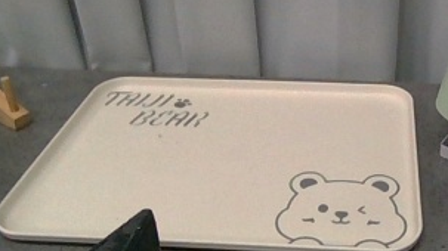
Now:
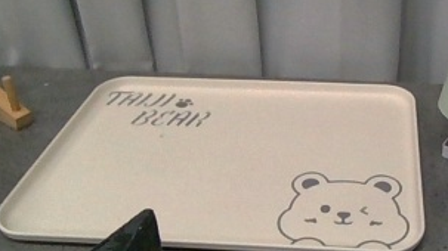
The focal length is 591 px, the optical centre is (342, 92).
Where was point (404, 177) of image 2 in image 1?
[402, 177]
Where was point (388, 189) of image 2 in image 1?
[385, 189]
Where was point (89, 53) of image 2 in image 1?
[88, 54]
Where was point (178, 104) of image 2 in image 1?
[176, 104]
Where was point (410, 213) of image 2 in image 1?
[407, 212]
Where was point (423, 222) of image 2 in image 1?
[421, 221]
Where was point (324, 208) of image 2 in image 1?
[322, 208]
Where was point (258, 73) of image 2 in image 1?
[256, 73]
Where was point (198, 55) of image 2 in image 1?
[197, 55]
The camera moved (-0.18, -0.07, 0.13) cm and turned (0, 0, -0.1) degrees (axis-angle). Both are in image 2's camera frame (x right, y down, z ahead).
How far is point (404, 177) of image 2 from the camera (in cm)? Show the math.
Same point in image 1: (402, 177)
Lens distortion: small
Corrected for the turn = (402, 177) rotated by (0, 0, 0.1) degrees = (402, 177)
Shift in x = 402 − 404 = -2 px, too small to triangulate
Estimated depth ≈ 59.2 cm
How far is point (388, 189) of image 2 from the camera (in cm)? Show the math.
Same point in image 1: (385, 189)
Lens distortion: small
Corrected for the turn = (385, 189) rotated by (0, 0, 0.1) degrees = (385, 189)
Shift in x = 385 − 388 = -3 px, too small to triangulate
Estimated depth ≈ 57.5 cm
